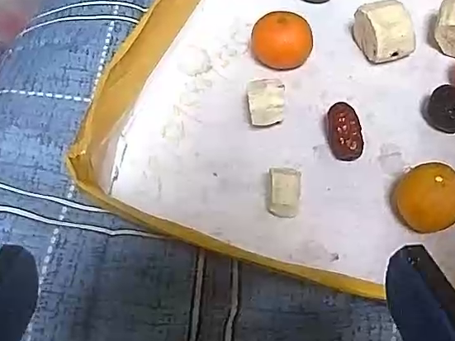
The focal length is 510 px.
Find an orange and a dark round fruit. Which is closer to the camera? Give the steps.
Orange: pixel (281, 38), depth ≈ 27.5 cm
Dark round fruit: pixel (446, 105), depth ≈ 24.4 cm
Comparison: 24.4 < 27.5
Closer to the camera: dark round fruit
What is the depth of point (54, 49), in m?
0.306
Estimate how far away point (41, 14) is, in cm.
34.5
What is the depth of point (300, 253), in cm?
21.8
